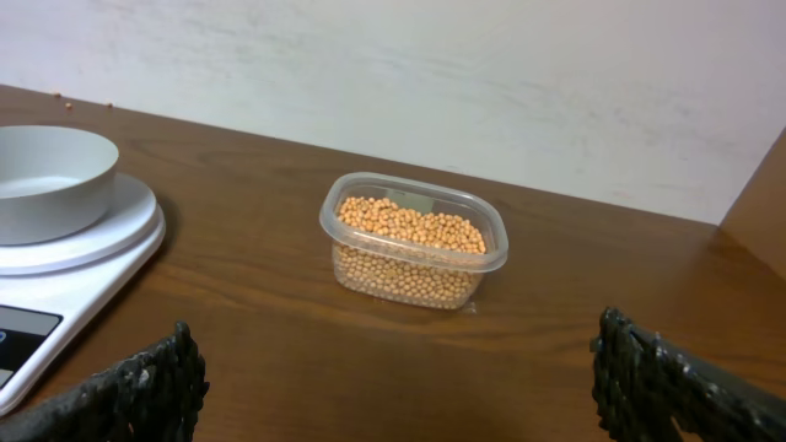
left/right shift for the white scale at x=64, y=274 (centimetres; positive means right) ... -23.1
measured fingertip distance to the round bowl at x=58, y=160 (centimetres) ... 37.8
fingertip plane to the white scale at x=64, y=274 (centimetres) ... 16.4
